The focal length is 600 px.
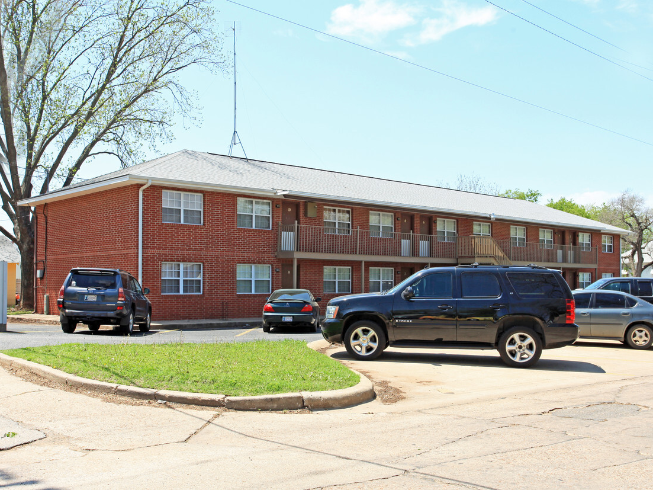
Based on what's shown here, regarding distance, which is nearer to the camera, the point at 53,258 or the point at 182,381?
the point at 182,381

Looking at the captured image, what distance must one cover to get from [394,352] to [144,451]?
27.1ft

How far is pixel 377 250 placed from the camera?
29173mm

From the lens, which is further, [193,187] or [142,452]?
[193,187]

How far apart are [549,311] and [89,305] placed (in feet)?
38.1

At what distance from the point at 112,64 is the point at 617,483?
34848mm

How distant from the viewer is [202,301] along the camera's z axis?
2356 cm

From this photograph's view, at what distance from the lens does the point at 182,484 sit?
4.77 meters

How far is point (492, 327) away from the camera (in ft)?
37.3

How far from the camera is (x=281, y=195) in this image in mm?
25702

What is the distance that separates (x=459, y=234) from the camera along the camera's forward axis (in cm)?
3435

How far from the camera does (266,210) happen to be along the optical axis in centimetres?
2595

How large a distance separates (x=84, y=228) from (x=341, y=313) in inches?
673

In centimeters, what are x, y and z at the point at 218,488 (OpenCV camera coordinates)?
(-85, 190, 468)

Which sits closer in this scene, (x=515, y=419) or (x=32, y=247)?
(x=515, y=419)

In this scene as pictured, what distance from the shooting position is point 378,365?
11.4m

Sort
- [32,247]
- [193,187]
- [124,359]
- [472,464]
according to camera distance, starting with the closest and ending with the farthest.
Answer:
[472,464]
[124,359]
[193,187]
[32,247]

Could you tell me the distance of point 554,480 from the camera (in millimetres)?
4958

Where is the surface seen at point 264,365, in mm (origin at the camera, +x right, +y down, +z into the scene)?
(-994, 1940, 9679)

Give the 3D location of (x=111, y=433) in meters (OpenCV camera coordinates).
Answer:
(-2.25, 1.97, 6.27)

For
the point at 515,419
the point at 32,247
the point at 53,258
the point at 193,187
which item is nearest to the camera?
the point at 515,419

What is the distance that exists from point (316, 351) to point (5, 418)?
6659 millimetres

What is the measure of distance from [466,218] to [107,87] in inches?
865
